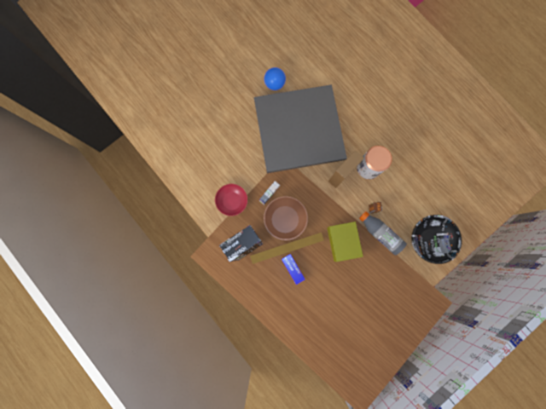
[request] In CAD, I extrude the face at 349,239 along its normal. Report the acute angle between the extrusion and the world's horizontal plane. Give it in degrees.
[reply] 90 deg
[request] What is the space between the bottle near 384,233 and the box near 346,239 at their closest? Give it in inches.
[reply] 0.7 inches
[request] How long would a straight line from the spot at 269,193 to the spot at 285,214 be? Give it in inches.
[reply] 3.1 inches
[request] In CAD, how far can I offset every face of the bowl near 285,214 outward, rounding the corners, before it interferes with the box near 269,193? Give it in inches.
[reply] 0.7 inches
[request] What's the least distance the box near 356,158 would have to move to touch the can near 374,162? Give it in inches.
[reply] 0.5 inches
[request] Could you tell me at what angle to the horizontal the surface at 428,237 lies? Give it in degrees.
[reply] 0 deg
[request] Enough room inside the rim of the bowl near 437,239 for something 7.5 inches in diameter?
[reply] no
